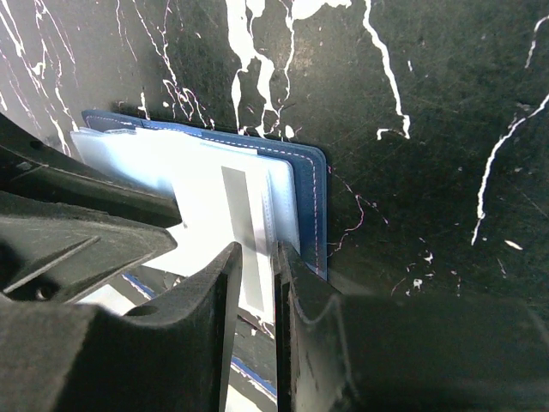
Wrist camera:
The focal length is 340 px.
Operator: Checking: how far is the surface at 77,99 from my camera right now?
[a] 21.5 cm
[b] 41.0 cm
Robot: a
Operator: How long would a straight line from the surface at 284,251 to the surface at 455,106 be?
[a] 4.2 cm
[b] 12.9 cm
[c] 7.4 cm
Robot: c
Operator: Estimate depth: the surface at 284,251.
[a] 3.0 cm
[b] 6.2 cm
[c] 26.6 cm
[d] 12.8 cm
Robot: d
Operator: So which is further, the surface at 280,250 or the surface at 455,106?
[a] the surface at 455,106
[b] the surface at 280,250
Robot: b
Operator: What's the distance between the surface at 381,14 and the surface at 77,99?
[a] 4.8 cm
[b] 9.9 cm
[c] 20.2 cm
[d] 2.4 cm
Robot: c
